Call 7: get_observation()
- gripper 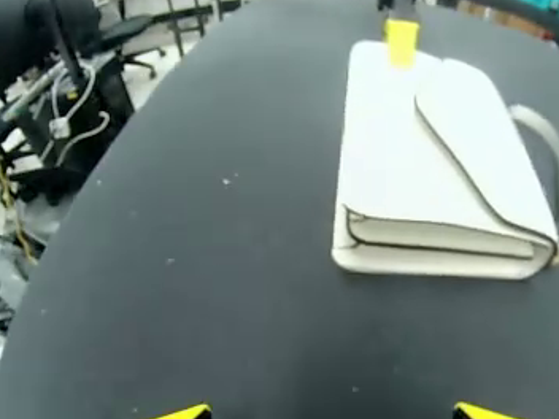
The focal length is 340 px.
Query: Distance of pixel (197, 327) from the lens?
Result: About 18.2cm from the camera.
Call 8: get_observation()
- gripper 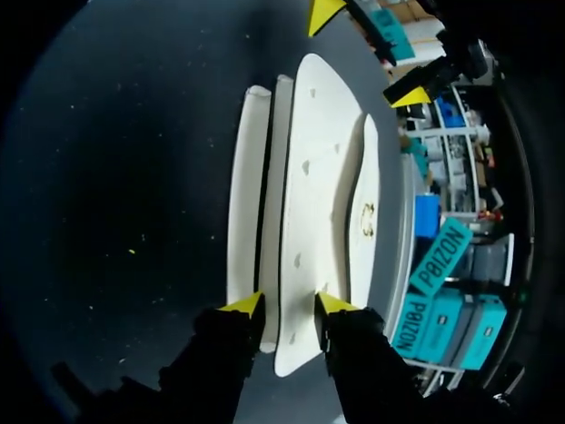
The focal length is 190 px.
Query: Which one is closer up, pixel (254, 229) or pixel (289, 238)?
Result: It's pixel (289, 238).
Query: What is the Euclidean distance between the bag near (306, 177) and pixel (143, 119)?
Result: Approximately 10.4cm.
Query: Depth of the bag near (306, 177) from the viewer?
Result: Looks like 10.1cm.
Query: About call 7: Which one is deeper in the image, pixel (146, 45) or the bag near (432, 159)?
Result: Pixel (146, 45) sits farther back.
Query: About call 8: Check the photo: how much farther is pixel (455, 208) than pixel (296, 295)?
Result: Depth difference is 158.5cm.
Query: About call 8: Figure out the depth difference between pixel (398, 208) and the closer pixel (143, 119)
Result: That's about 35.7cm.
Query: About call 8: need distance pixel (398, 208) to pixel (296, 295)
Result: Just about 45.4cm.
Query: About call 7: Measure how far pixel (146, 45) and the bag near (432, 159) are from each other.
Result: 312.3cm or so.
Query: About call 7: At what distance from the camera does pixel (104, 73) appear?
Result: About 109.5cm.
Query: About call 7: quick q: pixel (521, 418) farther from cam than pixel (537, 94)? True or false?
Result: false
